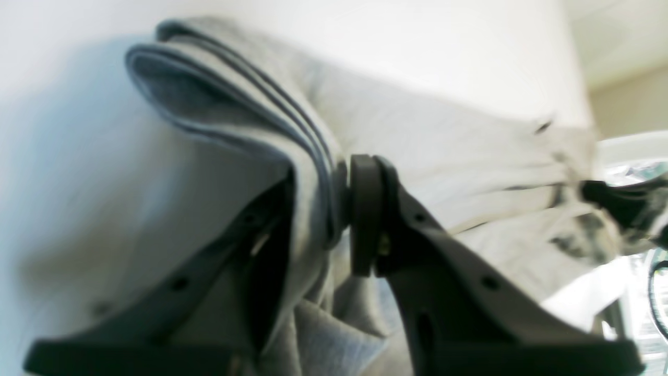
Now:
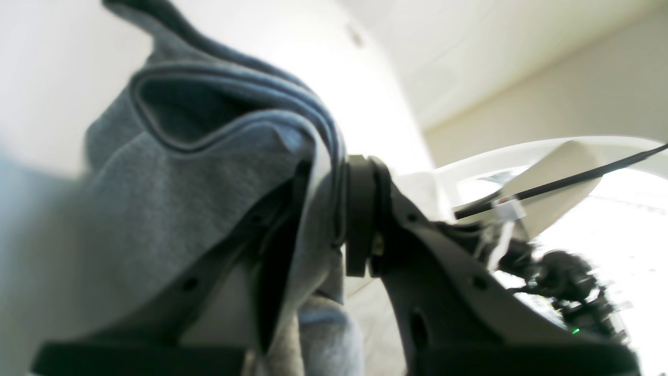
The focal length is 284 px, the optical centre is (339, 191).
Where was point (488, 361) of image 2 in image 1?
on the gripper
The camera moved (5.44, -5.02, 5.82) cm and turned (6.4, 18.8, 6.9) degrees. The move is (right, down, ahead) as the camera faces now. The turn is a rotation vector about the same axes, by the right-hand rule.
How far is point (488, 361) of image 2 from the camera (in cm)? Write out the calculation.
In image 1: it moves with the camera, so can't triangulate
Depth ≈ 4.2 cm
